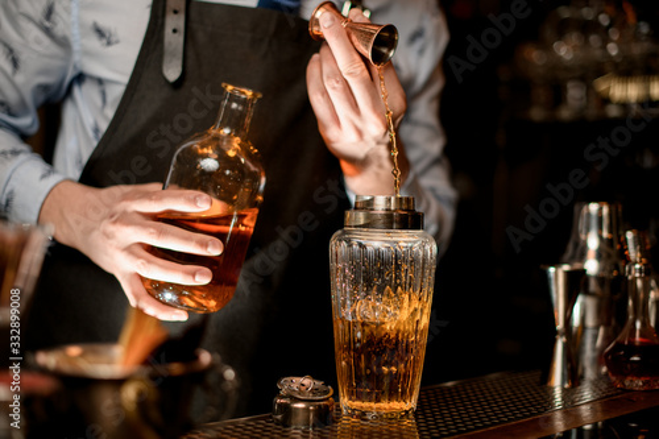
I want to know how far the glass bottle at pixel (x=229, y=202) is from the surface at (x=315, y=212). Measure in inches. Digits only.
12.6

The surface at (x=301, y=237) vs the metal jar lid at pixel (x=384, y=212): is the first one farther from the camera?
yes

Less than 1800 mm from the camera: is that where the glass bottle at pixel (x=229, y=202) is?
yes

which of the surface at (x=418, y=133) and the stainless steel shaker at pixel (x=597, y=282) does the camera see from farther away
surface at (x=418, y=133)

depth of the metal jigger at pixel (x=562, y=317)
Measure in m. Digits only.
1.128

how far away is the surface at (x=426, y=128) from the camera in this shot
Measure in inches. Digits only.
56.4

